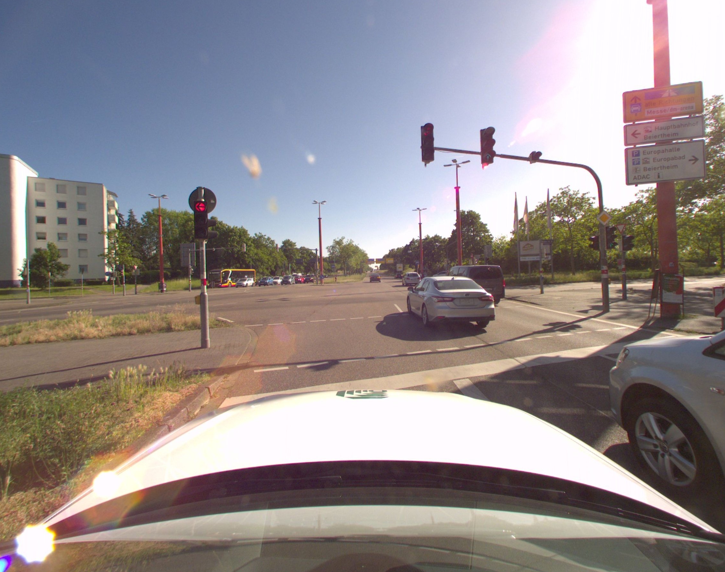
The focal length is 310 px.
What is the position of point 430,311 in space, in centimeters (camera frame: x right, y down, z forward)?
(184, 68, 844)

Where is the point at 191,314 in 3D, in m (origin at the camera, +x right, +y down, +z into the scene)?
(-6.21, 1.02, 11.31)

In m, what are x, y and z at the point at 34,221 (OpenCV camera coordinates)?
(-55.15, -10.62, 51.06)

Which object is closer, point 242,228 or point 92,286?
point 92,286

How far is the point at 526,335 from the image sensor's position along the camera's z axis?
7549 mm

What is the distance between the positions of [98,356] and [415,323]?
777 centimetres

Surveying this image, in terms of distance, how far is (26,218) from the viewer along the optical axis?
165 ft

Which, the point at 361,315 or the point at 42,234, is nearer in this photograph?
the point at 361,315

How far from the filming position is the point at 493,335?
25.4 feet

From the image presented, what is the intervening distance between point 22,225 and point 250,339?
67.1 m

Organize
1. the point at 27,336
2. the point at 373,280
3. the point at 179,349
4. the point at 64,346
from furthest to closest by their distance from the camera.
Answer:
1. the point at 373,280
2. the point at 27,336
3. the point at 64,346
4. the point at 179,349

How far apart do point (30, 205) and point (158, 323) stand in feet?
217

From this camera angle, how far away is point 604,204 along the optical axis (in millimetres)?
63726

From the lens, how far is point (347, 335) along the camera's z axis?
8203 mm

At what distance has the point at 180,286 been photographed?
5167cm

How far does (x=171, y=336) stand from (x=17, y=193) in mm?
64623

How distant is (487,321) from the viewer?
7.91 m

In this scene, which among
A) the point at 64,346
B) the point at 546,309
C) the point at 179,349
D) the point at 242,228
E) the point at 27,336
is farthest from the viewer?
the point at 242,228

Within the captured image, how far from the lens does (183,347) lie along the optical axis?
6965mm

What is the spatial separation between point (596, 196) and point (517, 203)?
28.6 feet

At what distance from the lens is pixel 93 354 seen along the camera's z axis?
21.6 ft

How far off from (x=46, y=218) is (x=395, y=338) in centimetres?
7145

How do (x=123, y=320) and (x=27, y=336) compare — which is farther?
(x=123, y=320)
